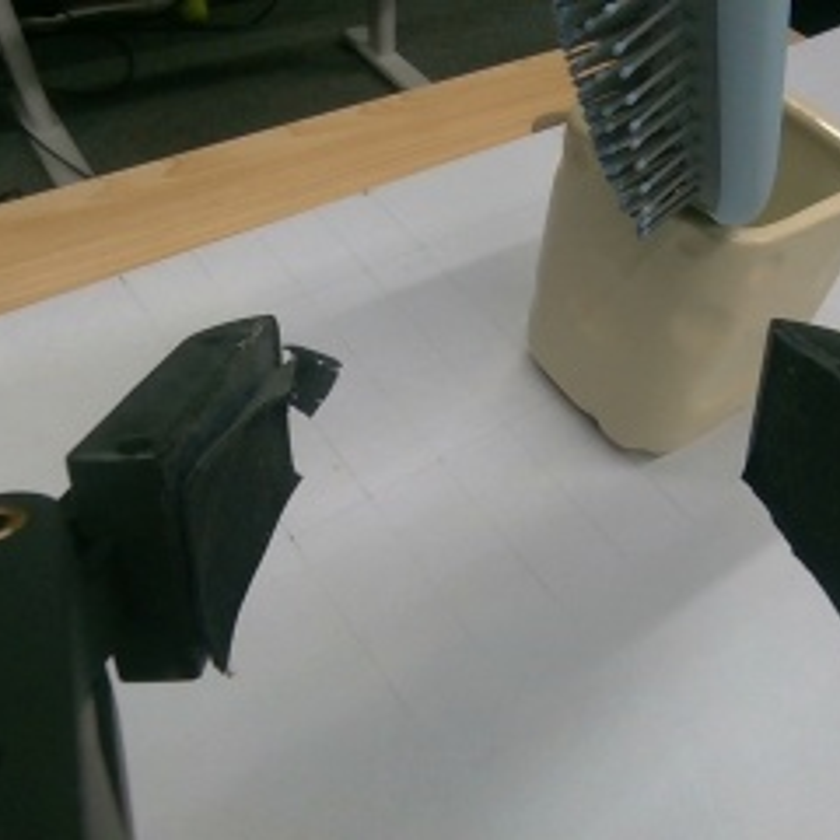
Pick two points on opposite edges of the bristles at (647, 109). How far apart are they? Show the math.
Physical size: about 2.3 cm
Opposite edges: (588, 119), (688, 103)
Apparent size = sqrt((688 - 588)^2 + (119 - 103)^2) = 101 px
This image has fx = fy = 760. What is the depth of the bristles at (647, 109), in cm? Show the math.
Depth = focal length * physical size / apparent size = 760 * 2.3 / 101 = 17.3 cm
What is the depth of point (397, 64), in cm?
178.9
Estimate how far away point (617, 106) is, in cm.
15.8
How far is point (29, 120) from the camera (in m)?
1.430
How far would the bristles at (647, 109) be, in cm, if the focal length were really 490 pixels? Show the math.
Depth = focal length * physical size / apparent size = 490 * 2.3 / 101 = 11.2 cm
